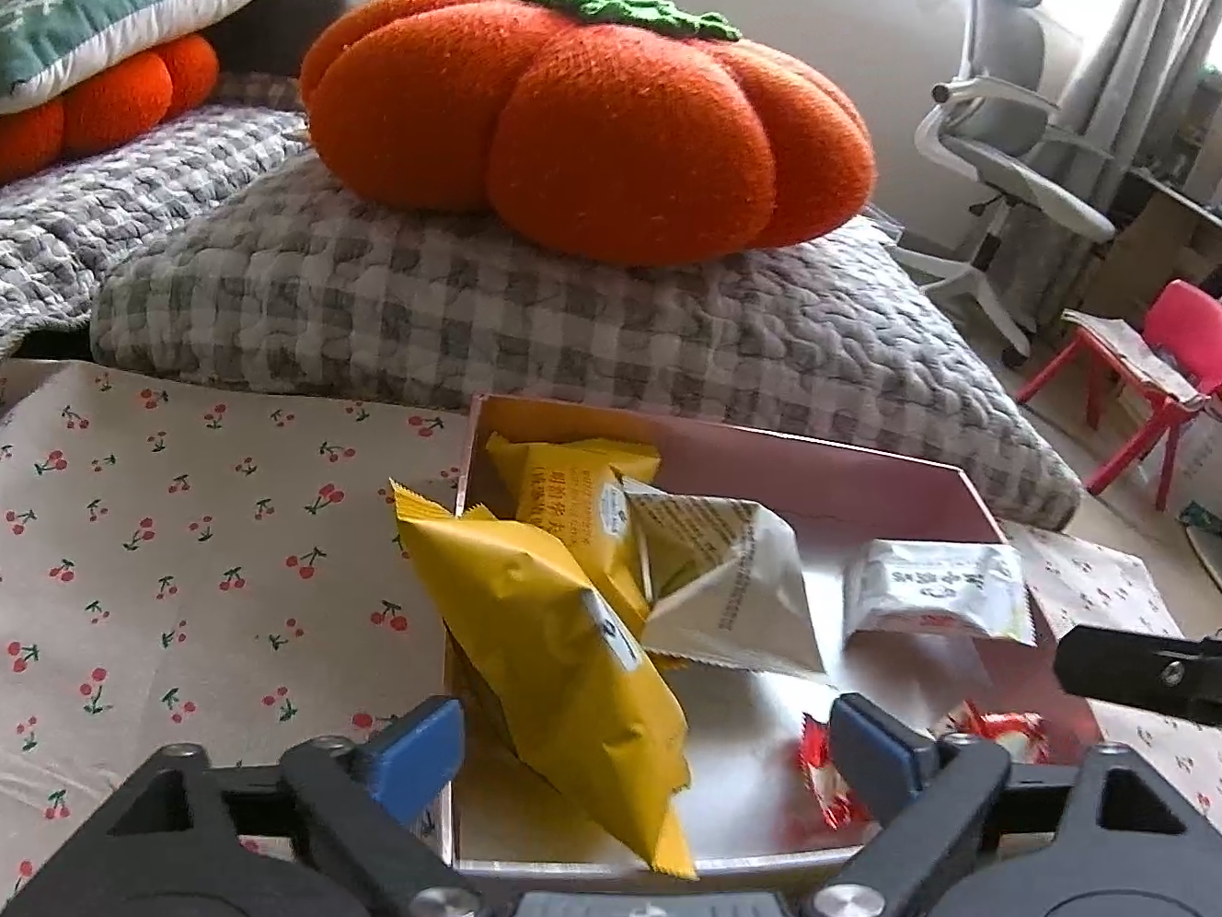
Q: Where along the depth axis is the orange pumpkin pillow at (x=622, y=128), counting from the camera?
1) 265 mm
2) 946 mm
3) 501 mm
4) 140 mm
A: 1
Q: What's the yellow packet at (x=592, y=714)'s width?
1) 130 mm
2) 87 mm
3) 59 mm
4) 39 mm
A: 4
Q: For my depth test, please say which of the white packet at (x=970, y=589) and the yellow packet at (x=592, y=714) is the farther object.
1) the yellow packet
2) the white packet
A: 2
